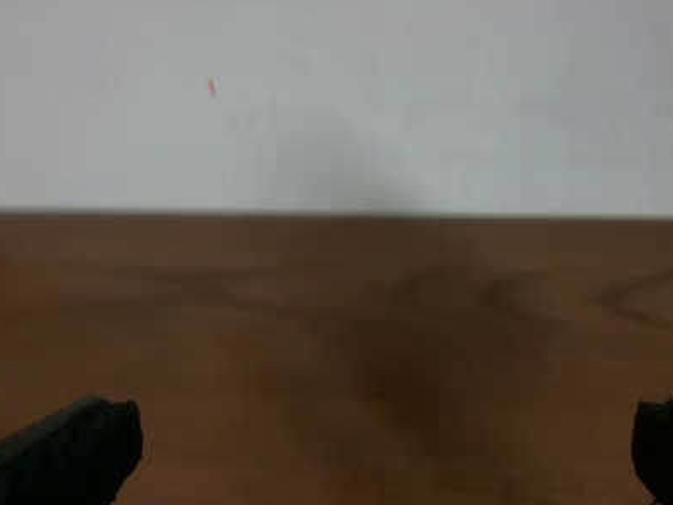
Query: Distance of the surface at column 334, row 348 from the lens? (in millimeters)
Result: It's roughly 516mm from the lens.
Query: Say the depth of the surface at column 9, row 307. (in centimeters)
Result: Estimated at 59.5cm.
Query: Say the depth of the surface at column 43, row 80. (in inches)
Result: Around 20.7in.
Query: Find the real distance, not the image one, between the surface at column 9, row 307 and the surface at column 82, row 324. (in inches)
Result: Just about 3.5in.
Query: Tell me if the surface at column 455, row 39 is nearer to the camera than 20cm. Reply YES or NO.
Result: NO
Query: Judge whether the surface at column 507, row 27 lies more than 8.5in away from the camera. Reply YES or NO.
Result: YES
